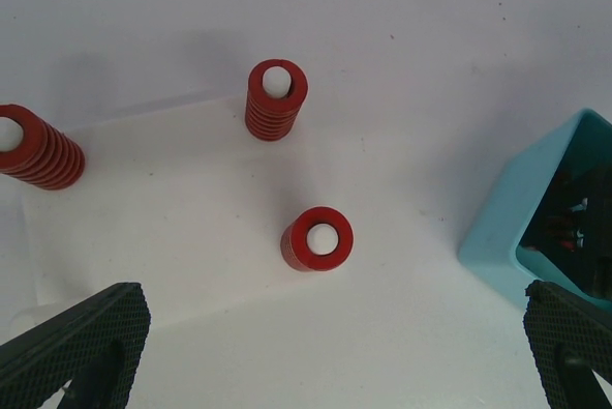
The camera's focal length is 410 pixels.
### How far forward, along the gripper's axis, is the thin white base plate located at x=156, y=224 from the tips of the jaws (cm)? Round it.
Approximately 12 cm.

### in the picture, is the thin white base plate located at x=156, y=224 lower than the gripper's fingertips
No.

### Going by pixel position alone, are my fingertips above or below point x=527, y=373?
Above.

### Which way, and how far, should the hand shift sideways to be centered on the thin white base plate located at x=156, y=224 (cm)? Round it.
Left 10 cm.

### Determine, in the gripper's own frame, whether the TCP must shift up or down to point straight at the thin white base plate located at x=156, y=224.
Down.

